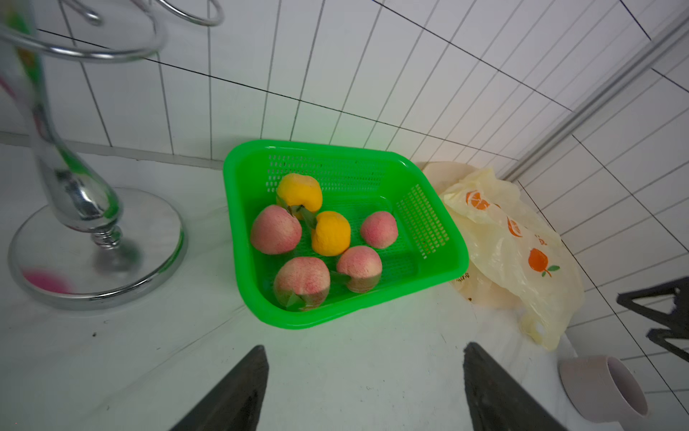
Query: The left gripper takes the green basket at (369, 181) and the right gripper takes the reddish peach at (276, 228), both held across their width. Which gripper is opened further, left arm or right arm?
Result: left arm
Query: To tow the chrome stand at (92, 255) toward the nearer side edge of the picture, do you pull it right?
Result: no
